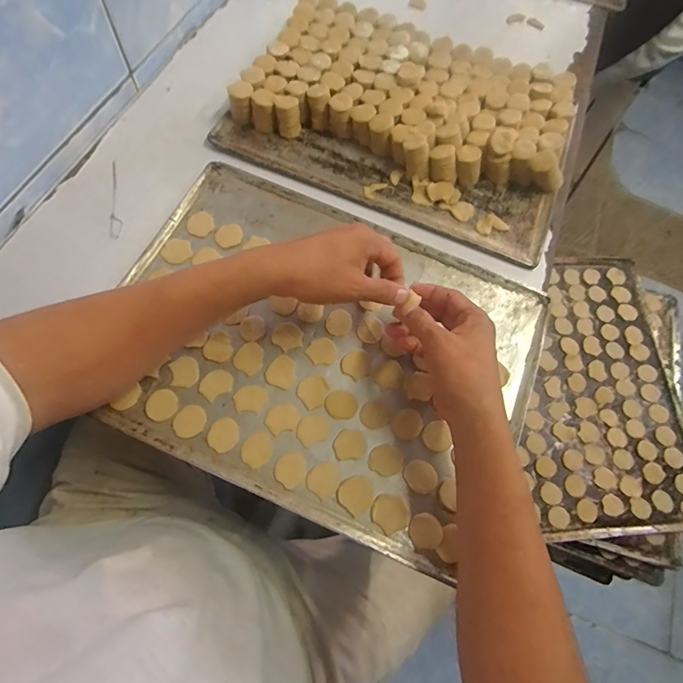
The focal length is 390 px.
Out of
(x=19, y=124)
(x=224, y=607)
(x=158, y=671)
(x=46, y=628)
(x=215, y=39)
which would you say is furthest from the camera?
(x=215, y=39)

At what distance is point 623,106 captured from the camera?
1.221 meters

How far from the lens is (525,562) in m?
0.284

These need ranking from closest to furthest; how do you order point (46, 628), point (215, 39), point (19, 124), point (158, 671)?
point (46, 628) < point (158, 671) < point (19, 124) < point (215, 39)

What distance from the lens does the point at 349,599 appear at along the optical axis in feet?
1.659

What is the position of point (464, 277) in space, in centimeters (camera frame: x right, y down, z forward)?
(15.1, -7.9, 48.0)

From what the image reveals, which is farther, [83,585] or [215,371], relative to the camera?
[215,371]

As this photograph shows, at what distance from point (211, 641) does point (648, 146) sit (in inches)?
96.71

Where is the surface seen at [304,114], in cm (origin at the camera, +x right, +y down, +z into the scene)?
(-5.0, -31.1, 53.6)

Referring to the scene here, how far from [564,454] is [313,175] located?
54.9cm

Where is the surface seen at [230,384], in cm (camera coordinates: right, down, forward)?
(-11.4, 4.5, 40.4)

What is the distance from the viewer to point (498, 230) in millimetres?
508

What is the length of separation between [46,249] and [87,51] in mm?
239

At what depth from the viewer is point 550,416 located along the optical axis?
2.026 feet

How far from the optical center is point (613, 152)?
1.785 meters

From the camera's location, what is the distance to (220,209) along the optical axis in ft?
1.579

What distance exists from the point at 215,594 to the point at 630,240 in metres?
1.953

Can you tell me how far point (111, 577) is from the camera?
12.30 inches

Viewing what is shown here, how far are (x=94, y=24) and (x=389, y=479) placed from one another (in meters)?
0.606

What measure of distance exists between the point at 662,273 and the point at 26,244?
2.041 metres

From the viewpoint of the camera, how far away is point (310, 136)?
1.786 ft

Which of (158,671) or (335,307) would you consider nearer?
(158,671)

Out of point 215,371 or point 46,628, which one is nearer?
point 46,628
